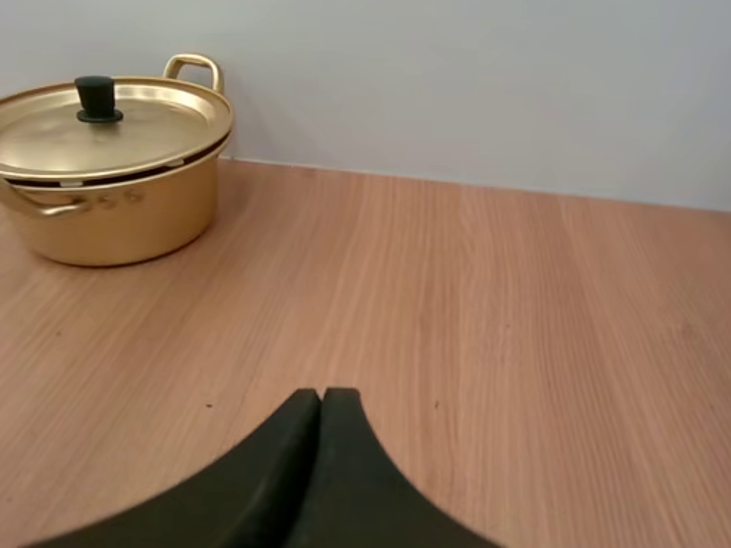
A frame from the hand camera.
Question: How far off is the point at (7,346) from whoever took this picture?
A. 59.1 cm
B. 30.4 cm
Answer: B. 30.4 cm

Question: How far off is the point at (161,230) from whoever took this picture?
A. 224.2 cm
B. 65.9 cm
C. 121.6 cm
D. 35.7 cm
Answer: D. 35.7 cm

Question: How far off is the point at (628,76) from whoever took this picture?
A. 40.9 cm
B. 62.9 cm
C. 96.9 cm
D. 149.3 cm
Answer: A. 40.9 cm

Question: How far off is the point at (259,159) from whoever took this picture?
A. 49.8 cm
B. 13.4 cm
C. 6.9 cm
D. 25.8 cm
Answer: A. 49.8 cm

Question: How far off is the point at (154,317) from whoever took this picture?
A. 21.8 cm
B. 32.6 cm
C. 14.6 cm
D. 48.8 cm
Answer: B. 32.6 cm

